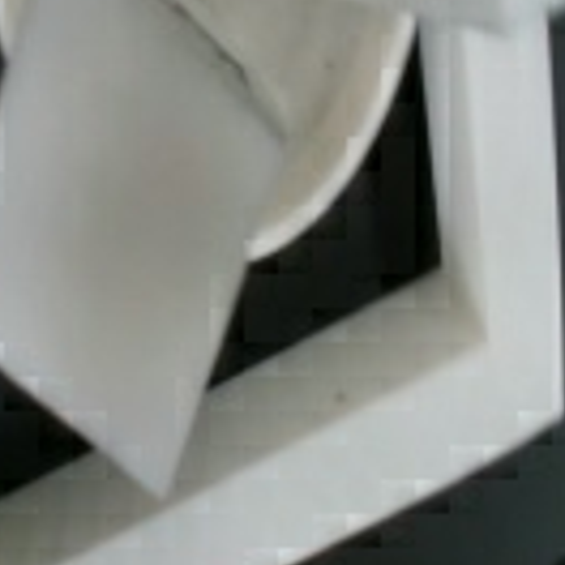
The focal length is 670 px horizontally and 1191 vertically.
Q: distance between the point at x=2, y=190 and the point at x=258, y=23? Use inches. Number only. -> 3.8
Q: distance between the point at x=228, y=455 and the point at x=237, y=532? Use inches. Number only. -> 0.5
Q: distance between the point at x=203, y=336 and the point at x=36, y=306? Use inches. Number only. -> 0.9
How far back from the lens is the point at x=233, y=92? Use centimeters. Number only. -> 8.9
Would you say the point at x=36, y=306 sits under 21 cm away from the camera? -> Yes
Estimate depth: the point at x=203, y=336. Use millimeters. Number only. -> 94
